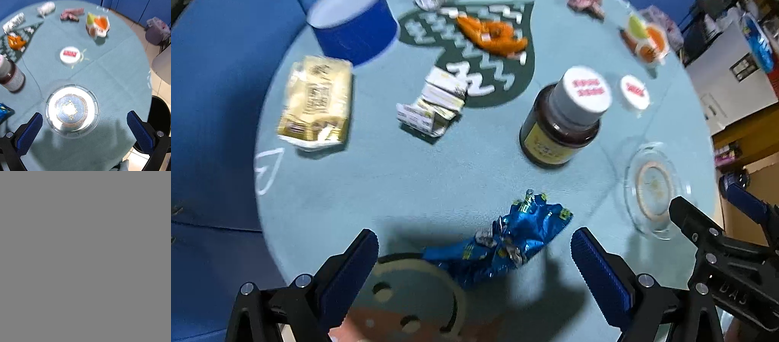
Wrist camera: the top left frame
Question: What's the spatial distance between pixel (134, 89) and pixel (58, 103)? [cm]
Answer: That's roughly 14 cm.

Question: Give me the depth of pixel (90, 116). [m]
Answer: That's 0.16 m.

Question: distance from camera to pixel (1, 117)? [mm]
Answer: Around 130 mm.

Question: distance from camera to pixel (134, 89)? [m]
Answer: Around 0.18 m.

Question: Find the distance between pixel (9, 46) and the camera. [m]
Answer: 0.20 m.

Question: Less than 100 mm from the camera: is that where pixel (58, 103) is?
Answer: no

